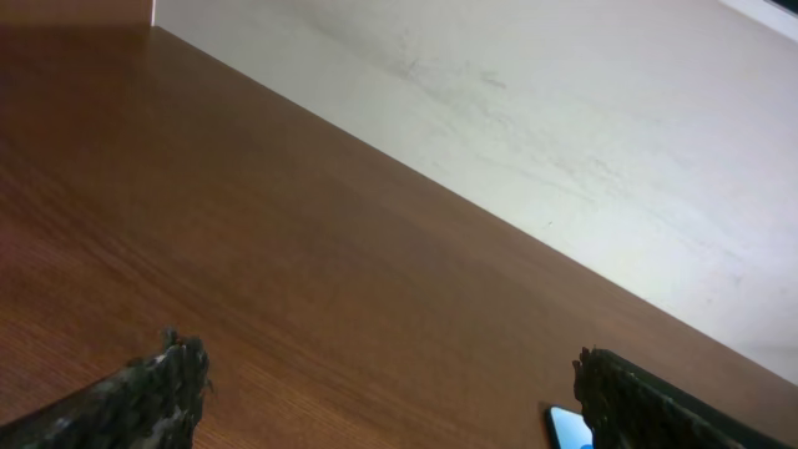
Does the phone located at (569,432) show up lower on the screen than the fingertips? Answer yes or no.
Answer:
yes
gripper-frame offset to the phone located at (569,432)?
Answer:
right: 14.1 centimetres, down: 23.0 centimetres and forward: 15.5 centimetres
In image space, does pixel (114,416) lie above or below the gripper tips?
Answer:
below
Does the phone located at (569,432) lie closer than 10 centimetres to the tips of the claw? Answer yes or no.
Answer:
no
